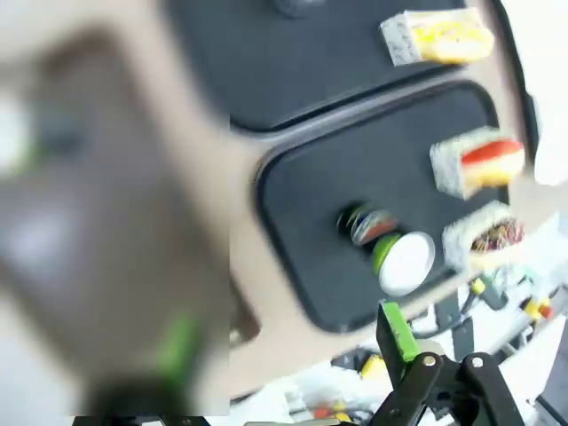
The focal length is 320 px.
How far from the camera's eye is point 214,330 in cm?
37.4

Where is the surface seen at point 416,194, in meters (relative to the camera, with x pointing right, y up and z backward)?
(0.156, 0.042, -0.373)

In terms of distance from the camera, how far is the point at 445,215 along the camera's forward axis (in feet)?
1.294

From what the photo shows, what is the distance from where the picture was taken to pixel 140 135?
28.1 centimetres

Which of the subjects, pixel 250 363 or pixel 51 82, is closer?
pixel 51 82

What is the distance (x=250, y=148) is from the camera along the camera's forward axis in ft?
1.028

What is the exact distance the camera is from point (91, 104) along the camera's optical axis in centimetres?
25.8

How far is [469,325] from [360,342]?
0.452 m

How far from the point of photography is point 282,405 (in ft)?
2.016

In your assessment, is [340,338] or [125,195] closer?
[125,195]

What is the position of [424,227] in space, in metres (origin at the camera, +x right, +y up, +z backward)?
(0.175, 0.002, -0.392)

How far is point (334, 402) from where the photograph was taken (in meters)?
0.697

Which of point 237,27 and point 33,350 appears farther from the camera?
point 33,350

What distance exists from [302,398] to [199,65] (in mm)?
668

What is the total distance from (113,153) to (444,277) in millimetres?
452

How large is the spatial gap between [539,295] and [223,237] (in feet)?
2.789

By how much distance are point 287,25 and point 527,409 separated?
4.831 feet

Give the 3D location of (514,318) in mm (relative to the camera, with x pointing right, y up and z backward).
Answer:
(680, -270, -782)

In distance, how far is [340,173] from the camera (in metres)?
0.341

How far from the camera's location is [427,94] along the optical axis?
0.330m

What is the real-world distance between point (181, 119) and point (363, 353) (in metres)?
0.579
